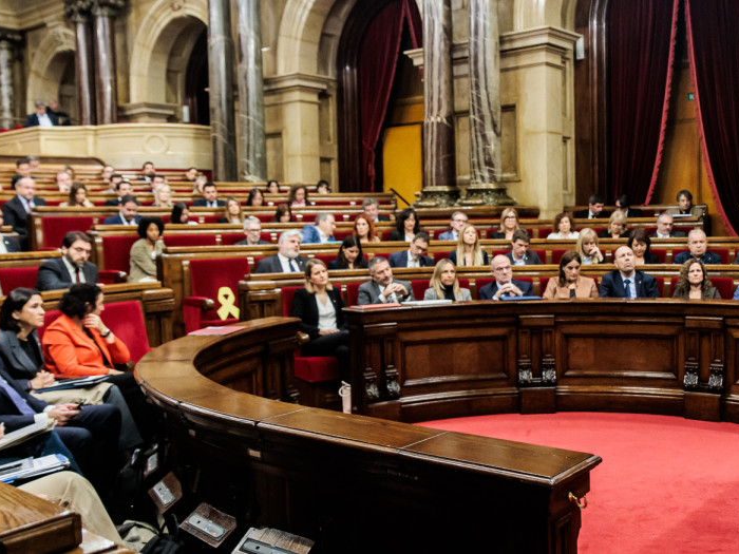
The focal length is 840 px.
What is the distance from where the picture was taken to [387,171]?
43.0 feet

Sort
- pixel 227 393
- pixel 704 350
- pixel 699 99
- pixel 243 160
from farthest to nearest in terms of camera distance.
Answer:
pixel 243 160 > pixel 699 99 > pixel 704 350 > pixel 227 393

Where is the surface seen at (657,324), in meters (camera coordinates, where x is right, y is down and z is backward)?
(1.60, 0.27, -4.54)

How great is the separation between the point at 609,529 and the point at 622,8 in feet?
26.2

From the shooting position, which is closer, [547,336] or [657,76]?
[547,336]

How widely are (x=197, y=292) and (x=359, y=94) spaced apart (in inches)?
302

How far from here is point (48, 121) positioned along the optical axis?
588 inches

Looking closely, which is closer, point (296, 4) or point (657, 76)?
point (657, 76)

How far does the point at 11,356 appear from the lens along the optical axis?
11.7 feet

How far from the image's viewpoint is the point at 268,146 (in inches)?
527

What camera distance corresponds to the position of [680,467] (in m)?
3.57

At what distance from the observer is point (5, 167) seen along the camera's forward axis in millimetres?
12241

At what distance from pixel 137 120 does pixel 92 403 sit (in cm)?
1263

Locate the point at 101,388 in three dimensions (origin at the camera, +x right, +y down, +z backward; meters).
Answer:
(-1.07, 0.45, -3.56)

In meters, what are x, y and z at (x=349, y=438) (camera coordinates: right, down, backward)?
(-0.04, 0.35, -1.84)

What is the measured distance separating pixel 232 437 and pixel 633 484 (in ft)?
6.26

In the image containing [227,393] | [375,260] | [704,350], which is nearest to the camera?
[227,393]

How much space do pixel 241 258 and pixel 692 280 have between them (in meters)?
3.16

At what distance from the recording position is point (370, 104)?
12.9m

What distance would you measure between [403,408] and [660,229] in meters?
3.57

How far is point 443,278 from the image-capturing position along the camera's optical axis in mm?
5283

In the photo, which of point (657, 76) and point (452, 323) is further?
point (657, 76)

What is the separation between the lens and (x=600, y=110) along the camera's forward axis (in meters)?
9.80
